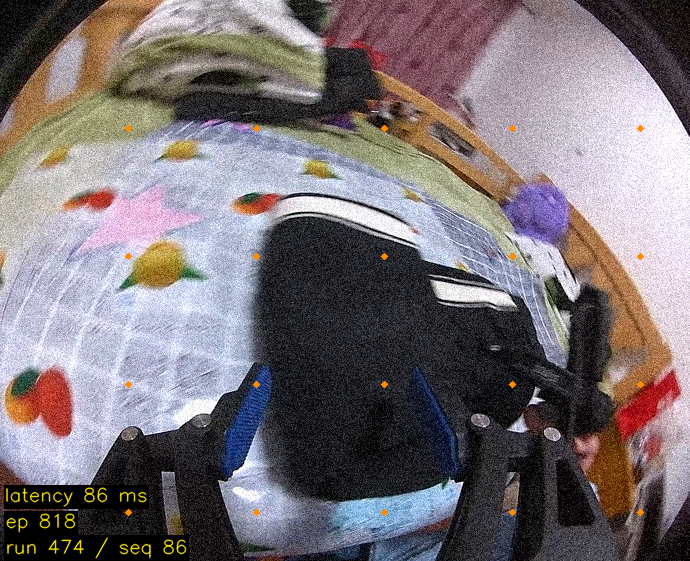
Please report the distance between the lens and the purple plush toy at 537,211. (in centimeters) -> 103.1 centimeters
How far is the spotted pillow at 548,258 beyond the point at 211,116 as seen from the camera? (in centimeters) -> 51.2 centimeters
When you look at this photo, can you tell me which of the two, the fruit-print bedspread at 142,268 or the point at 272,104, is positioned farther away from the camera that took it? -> the point at 272,104
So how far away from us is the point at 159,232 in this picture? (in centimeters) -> 22.4 centimeters
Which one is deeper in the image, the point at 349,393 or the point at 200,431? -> the point at 349,393
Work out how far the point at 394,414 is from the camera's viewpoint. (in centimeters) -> 16.5 centimeters
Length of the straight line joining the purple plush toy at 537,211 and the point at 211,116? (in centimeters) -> 142.6 centimeters
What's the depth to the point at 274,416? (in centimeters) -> 18.0 centimeters
